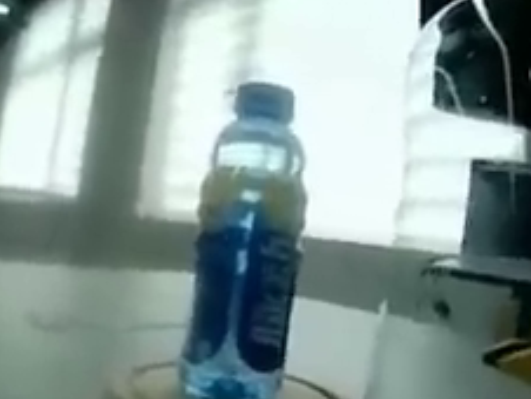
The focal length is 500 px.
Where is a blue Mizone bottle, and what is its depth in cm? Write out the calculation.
Pixel: (252, 210)
Edges: (198, 239), (300, 252)
Span in the image = √((300 - 198)² + (252 - 239)²) = 103 px
Actual span ≈ 6.5 cm
Distance = focal length × actual span / span in the image = 500 × 6.5 / 103 = 31.6 cm
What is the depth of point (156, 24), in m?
2.658
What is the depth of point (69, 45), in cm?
350.5
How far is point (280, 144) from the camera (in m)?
0.302
